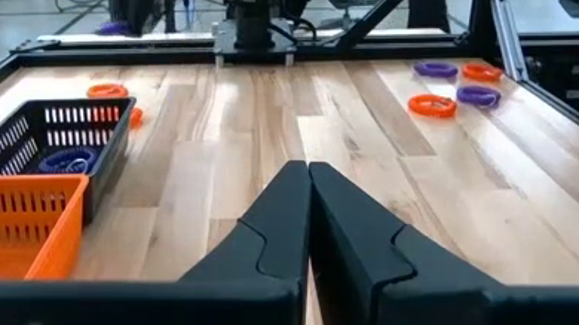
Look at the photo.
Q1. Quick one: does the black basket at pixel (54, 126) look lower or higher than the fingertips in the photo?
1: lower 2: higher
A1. 2: higher

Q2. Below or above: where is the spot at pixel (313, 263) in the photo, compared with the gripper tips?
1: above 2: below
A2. 2: below

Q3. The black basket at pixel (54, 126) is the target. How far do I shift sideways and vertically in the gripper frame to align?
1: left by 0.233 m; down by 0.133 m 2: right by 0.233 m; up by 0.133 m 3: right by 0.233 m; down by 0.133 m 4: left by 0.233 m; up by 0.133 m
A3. 1: left by 0.233 m; down by 0.133 m

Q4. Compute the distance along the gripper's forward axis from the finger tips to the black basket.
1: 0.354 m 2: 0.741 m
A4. 1: 0.354 m

